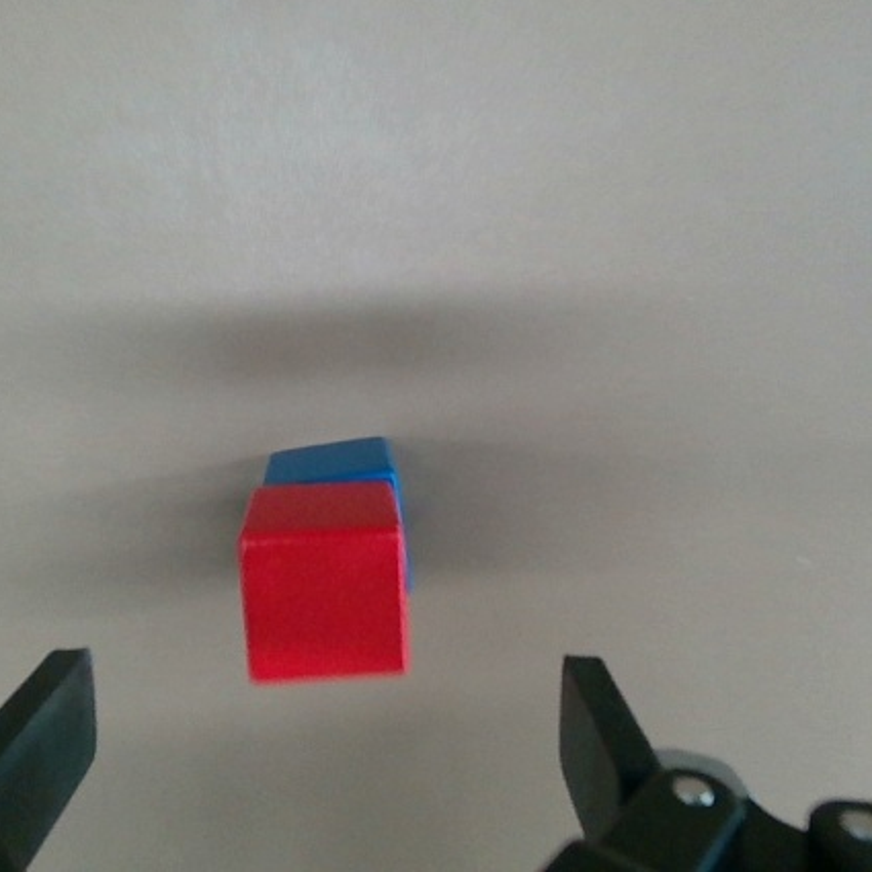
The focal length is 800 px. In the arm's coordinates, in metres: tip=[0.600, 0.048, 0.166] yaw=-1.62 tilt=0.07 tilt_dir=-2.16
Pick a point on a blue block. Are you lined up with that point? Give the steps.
Blue block: at (333, 460)
Spot straight below the gripper: (332, 544)
Gap right in the picture ≈ 0.002 m
Gap up in the picture ≈ 0.008 m
Picture right, in the arm's axes = (cos(yaw), sin(yaw)) = (cos(-1.62), sin(-1.62)) = (-0.049, -0.999)
Picture up, in the arm's axes = (-sin(yaw), cos(yaw)) = (0.999, -0.049)
Move = gap right × picture right + gap up × picture up = 0.002 × (-0.049, -0.999) + 0.008 × (0.999, -0.049) = (0.008, -0.002) m
New position = tip + move = (0.600, 0.048) + (0.008, -0.002) = (0.608, 0.046) m
Distance to move = √(0.008² + (-0.002)²) = 0.008 m
Lined up (within 0.02 m)? 0.008 < 0.02, so yes
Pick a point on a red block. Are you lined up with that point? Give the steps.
Red block: at (325, 579)
Spot straight below the gripper: (332, 544)
Gap right in the picture ≈ -0.002 m
Gap up in the picture ≈ -0.011 m
Picture right, in the arm's axes = (cos(yaw), sin(yaw)) = (cos(-1.62), sin(-1.62)) = (-0.049, -0.999)
Picture up, in the arm's axes = (-sin(yaw), cos(yaw)) = (0.999, -0.049)
Move = gap right × picture right + gap up × picture up = -0.002 × (-0.049, -0.999) + (-0.011) × (0.999, -0.049) = (-0.011, 0.003) m
New position = tip + move = (0.600, 0.048) + (-0.011, 0.003) = (0.589, 0.051) m
Distance to move = √((-0.011)² + 0.003²) = 0.011 m
Lined up (within 0.02 m)? 0.011 < 0.02, so yes
